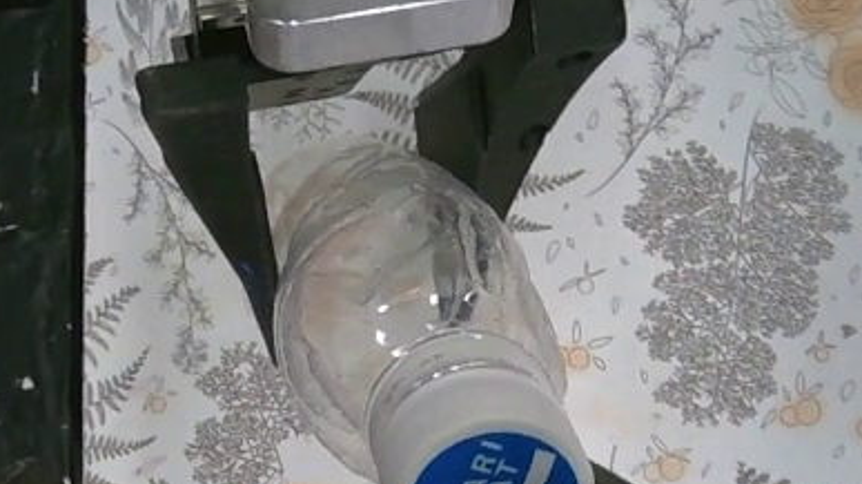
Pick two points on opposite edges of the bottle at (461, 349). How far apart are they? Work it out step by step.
True size: about 5.4 cm
Edge pixels: (309, 423), (544, 310)
Size in pixels = sqrt((544 - 309)^2 + (423 - 310)^2) = 261 px
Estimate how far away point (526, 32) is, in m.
0.185
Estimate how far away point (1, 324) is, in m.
0.435
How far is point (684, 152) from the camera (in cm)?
37.5
